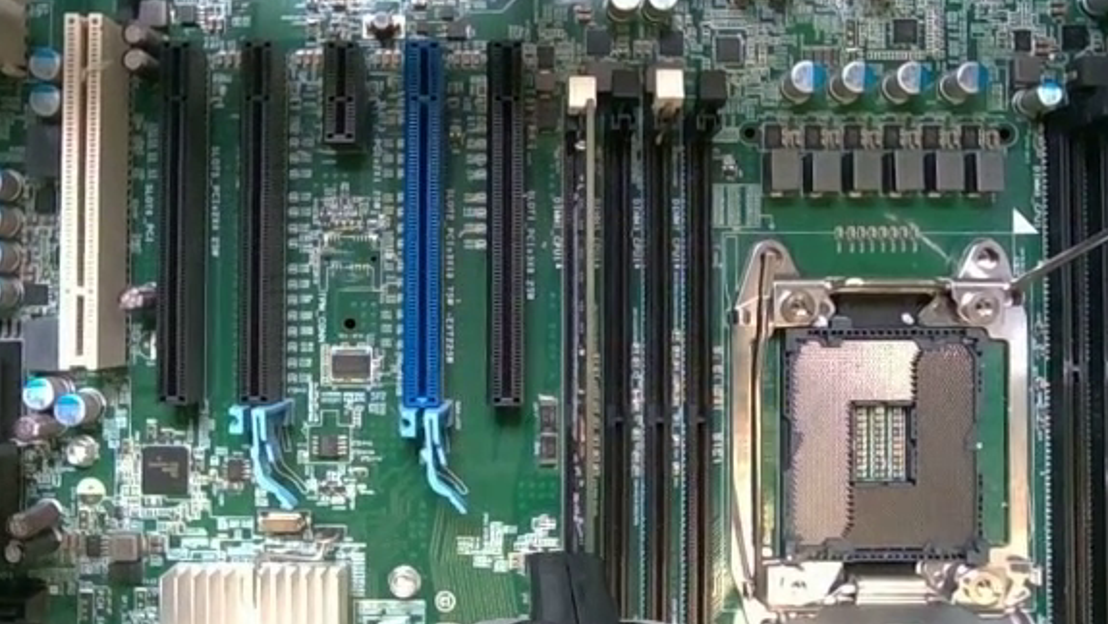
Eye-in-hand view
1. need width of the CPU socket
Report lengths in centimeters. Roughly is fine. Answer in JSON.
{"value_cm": 8}
